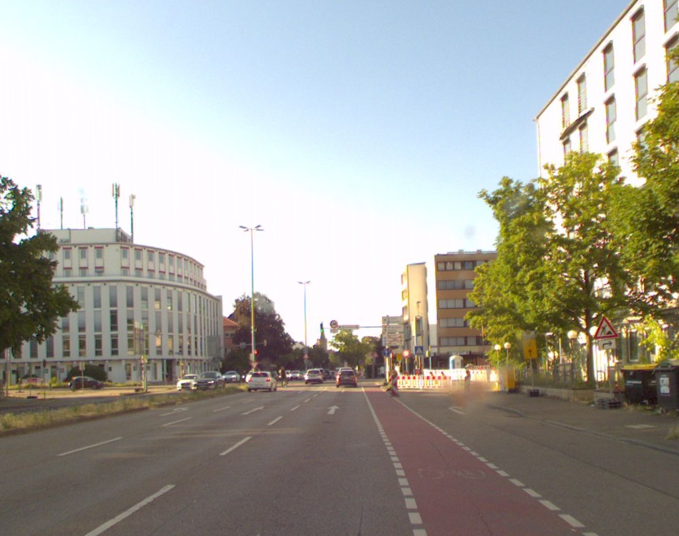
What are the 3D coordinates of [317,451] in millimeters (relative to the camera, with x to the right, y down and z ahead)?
(-421, 3386, 10886)

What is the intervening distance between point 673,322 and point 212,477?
994 inches

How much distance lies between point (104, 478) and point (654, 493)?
7.31 m

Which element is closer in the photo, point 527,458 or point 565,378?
point 527,458

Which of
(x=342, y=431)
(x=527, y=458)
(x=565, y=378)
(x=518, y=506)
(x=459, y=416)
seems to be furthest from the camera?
(x=565, y=378)

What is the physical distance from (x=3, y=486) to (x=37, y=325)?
38054 millimetres

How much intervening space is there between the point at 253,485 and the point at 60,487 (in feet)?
8.49

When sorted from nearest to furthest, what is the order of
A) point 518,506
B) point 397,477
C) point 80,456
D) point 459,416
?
1. point 518,506
2. point 397,477
3. point 80,456
4. point 459,416

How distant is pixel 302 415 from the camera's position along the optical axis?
64.4ft

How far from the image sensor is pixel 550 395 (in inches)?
1032

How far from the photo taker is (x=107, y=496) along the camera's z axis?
6850 mm

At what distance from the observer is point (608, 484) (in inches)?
298

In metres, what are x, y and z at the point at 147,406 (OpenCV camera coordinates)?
(-7.96, 5.69, 24.36)

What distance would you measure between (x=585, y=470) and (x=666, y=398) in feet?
30.1

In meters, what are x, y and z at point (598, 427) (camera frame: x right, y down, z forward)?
(6.25, 3.85, 14.42)

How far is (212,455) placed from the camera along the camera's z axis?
34.7ft

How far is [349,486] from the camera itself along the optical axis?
7464mm

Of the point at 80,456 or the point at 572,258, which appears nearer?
the point at 80,456

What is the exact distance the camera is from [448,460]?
382 inches

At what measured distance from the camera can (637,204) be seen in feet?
39.4

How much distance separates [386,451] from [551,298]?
14.6 metres

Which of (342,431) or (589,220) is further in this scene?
(589,220)

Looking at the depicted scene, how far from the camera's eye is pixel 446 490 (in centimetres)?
724
